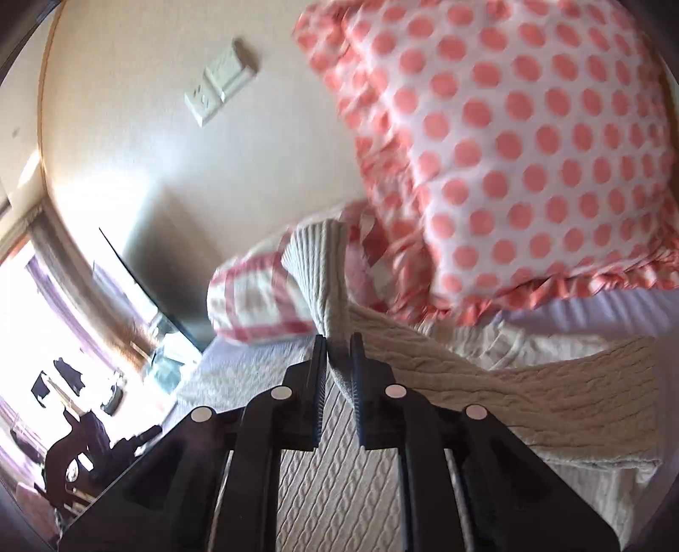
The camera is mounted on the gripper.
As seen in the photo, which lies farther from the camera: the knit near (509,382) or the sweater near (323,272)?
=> the knit
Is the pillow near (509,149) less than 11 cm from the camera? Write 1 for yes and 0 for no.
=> 0
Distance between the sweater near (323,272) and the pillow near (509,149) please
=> 20.3 cm
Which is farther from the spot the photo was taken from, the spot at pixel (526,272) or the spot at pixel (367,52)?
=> the spot at pixel (526,272)
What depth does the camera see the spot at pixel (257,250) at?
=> 44.5 cm
